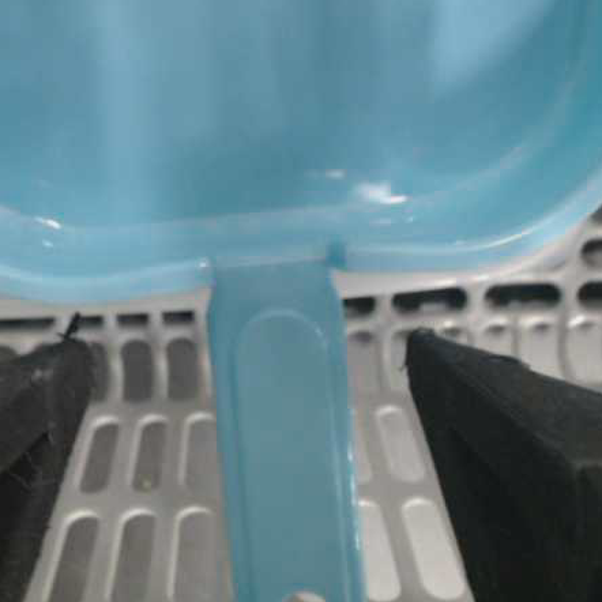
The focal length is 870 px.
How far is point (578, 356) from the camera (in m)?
0.270
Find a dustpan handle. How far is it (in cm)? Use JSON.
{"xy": [282, 459], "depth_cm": 16.3}
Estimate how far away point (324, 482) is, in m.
0.165
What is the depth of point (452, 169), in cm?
16.8
